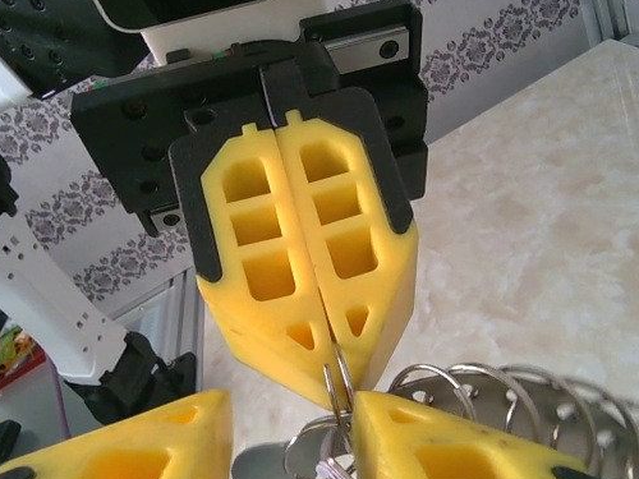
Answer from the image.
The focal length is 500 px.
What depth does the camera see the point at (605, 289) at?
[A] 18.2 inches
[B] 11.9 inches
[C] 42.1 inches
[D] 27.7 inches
A
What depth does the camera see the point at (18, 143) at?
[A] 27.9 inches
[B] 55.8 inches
A
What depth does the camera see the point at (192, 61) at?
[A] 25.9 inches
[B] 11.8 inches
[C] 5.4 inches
C
